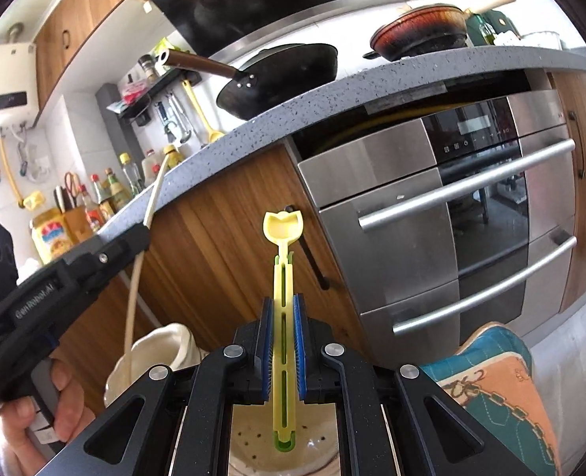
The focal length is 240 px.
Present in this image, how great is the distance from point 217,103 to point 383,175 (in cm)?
48.3

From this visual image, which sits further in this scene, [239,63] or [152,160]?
[152,160]

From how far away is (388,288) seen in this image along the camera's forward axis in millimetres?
394

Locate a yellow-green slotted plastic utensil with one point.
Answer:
(283, 259)

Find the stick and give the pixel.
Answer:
(155, 191)

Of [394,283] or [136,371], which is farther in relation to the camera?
[394,283]

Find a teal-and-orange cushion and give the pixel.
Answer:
(501,385)

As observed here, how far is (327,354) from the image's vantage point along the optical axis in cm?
7.6

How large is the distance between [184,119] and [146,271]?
0.661 metres

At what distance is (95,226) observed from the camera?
65.7 centimetres

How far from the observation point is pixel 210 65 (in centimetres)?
34.2

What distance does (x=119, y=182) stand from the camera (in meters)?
0.780

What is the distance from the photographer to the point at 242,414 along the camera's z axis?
19.1cm

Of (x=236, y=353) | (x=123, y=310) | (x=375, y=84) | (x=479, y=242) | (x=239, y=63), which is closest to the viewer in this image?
(x=236, y=353)

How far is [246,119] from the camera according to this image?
59.5cm

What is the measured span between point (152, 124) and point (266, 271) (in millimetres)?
939

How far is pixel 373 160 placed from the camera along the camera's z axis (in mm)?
321

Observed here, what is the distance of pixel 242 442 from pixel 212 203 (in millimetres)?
338

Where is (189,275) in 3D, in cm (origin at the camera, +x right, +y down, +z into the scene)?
(-20.4, 7.3, 44.5)

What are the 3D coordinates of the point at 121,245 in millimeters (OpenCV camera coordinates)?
(-105, 4, 123)
